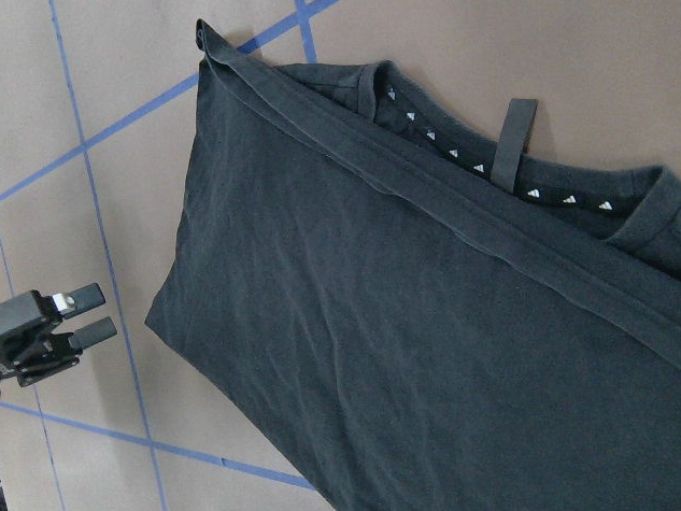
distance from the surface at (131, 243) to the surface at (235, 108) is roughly 9.9 inches
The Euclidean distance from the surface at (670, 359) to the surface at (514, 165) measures 5.3 inches.
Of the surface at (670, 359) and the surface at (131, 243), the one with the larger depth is the surface at (131, 243).
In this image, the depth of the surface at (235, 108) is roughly 17.3 inches.
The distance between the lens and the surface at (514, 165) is 11.5 inches.
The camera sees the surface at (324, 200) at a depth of 15.4 inches.
